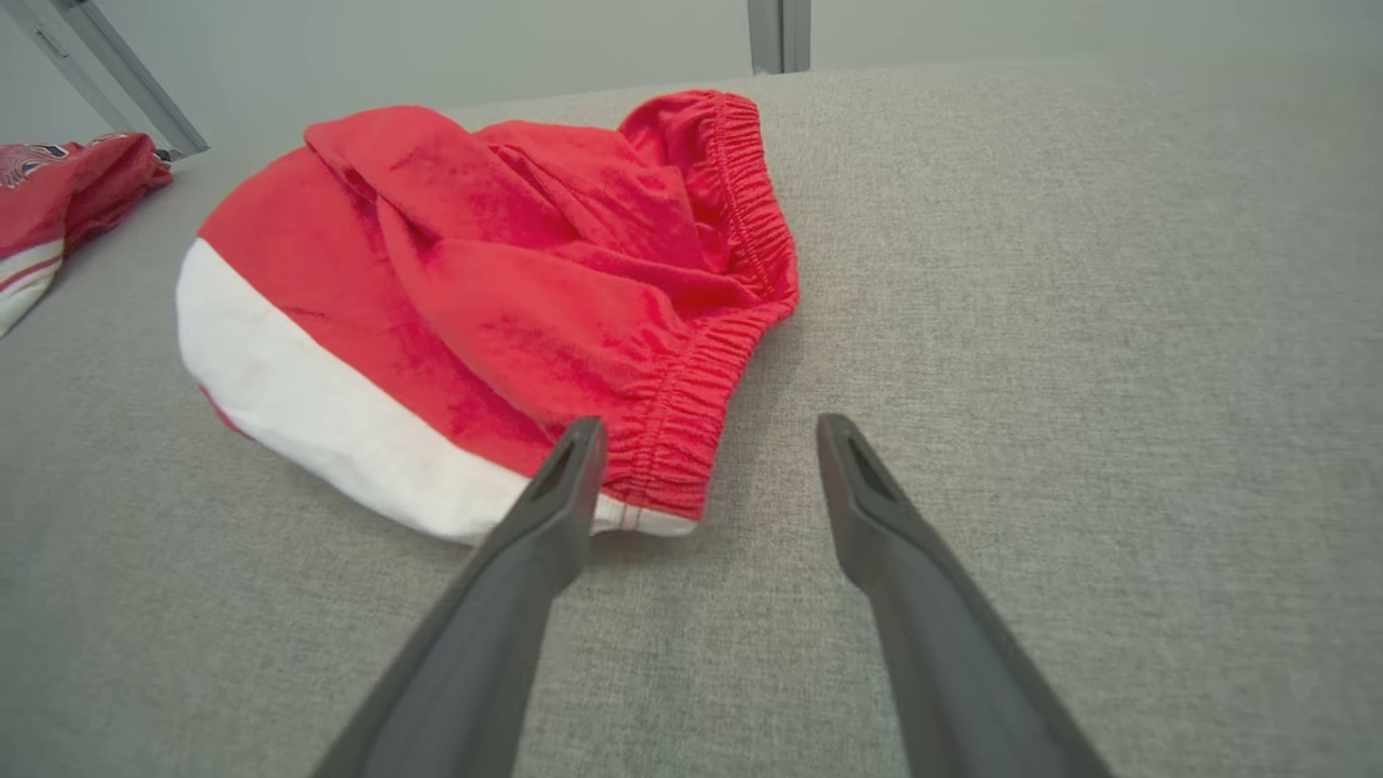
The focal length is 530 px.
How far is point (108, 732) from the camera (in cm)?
15.6
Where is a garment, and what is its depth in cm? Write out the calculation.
Location: (458, 287)
Edges: (180, 339), (794, 307)
Size in pixels = sqrt((794 - 180)^2 + (339 - 307)^2) = 615 px
Actual size: about 19.0 cm
Depth = focal length * actual size / size in pixels = 530 * 19.0 / 615 = 16.4 cm
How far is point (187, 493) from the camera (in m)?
0.196
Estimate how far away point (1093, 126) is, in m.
0.250
